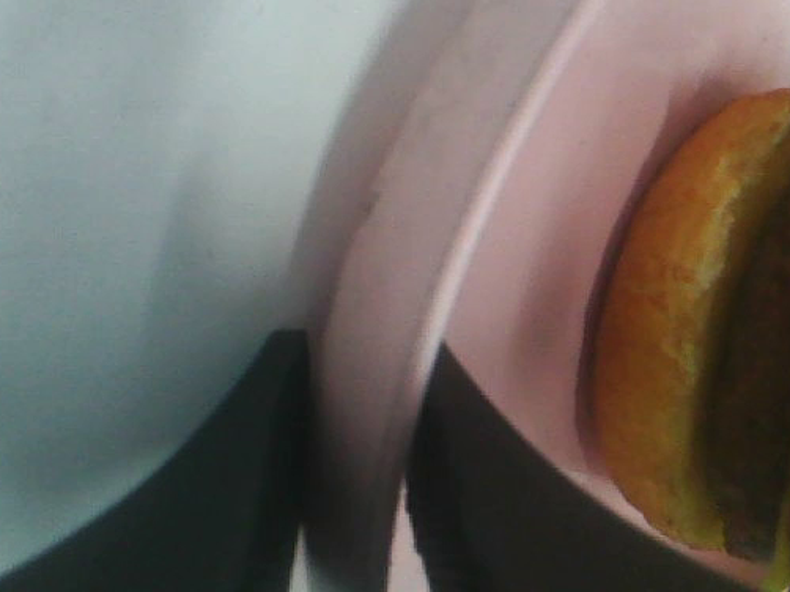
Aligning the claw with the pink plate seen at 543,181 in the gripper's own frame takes 33 mm to the right and 24 mm up.
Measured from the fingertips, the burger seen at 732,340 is 72 mm away.
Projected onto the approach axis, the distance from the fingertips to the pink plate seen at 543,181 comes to 26 mm.
